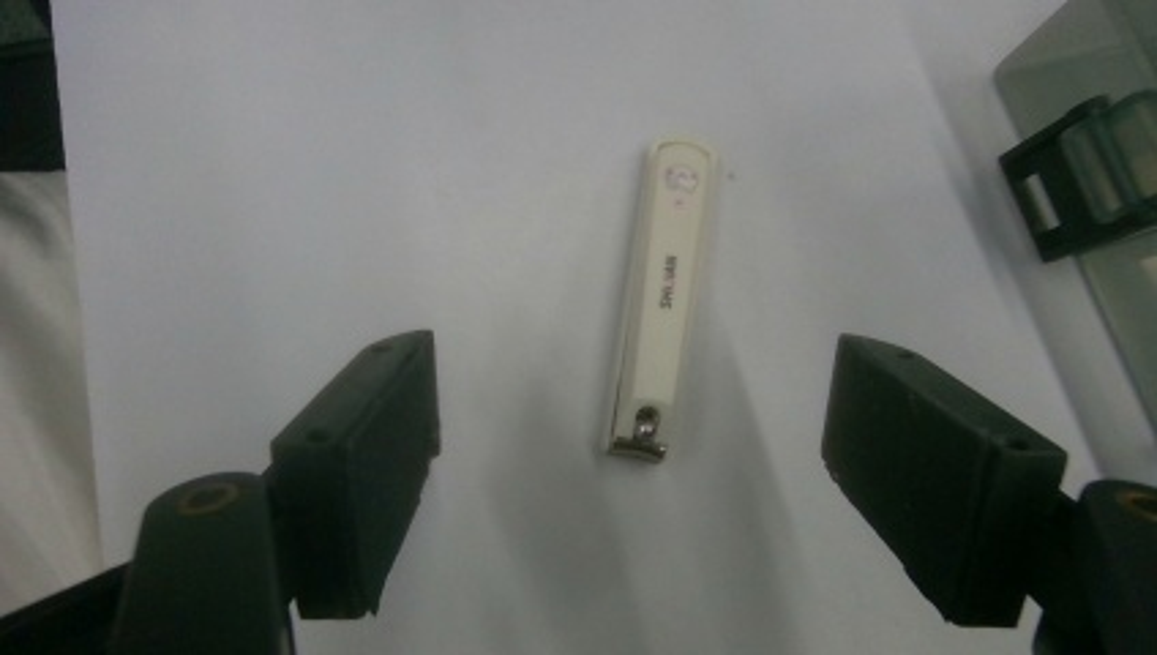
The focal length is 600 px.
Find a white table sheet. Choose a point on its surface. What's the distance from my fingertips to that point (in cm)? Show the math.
Where the fingertips would meet: pixel (624, 361), depth: about 11.2 cm
White table sheet: pixel (339, 178), depth: about 13.0 cm
Forward = object depth - fingertip depth = 13.0 - 11.2 = 1.8 cm
Right of the fingertips: about -6.1 cm
Down from the fingertips: about -3.9 cm
Total distance = sqrt(forward^2 + right^2 + down^2) = sqrt(1.8^2 + (-6.1)^2 + (-3.9)^2) = 7.5 cm
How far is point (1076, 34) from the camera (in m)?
0.121
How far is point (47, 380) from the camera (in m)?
0.166
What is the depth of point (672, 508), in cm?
12.0
